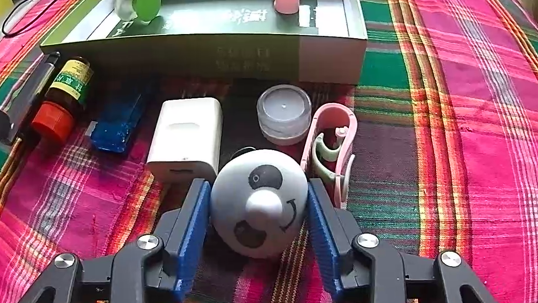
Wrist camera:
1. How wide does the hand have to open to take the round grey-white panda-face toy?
Best guess: 3.7 cm.
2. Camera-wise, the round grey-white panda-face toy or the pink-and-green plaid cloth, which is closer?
Pretty sure it's the round grey-white panda-face toy.
